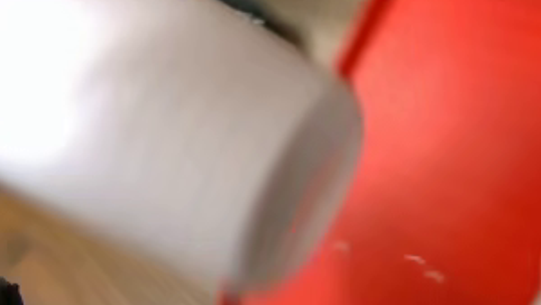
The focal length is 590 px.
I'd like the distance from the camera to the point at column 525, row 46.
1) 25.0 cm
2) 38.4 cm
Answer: 2
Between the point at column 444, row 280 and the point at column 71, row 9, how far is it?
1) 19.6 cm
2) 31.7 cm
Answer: 2
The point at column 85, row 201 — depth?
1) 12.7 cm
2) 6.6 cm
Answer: 1
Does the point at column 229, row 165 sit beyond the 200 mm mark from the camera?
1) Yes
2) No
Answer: 2
